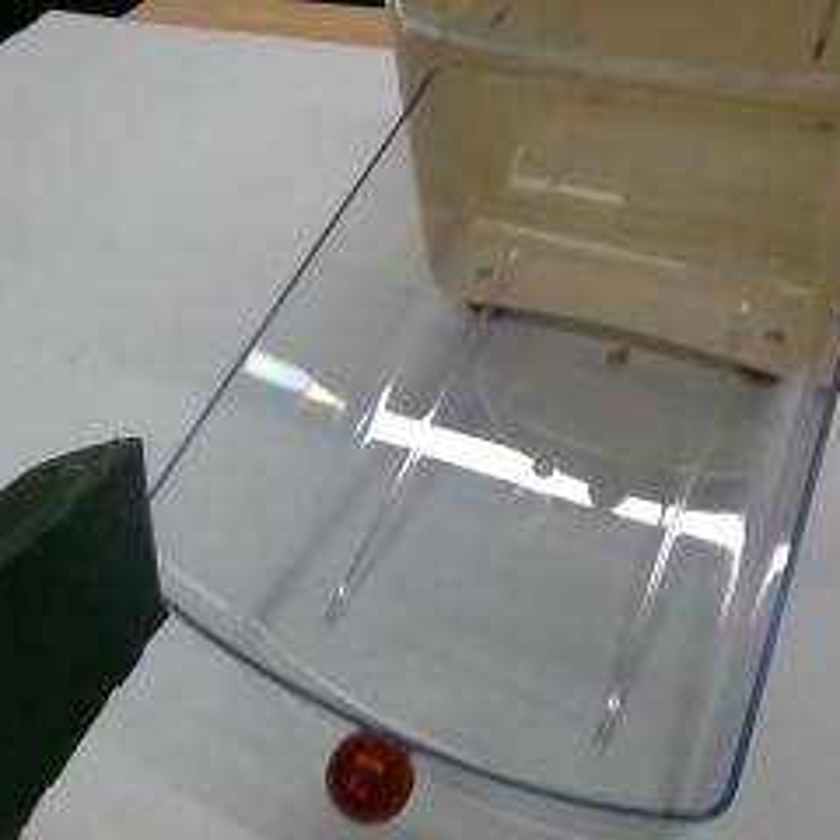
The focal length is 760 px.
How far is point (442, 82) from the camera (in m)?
0.220
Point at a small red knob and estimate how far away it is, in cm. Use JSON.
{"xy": [365, 775], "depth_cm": 14.8}
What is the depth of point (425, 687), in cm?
19.1
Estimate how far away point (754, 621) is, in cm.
19.2
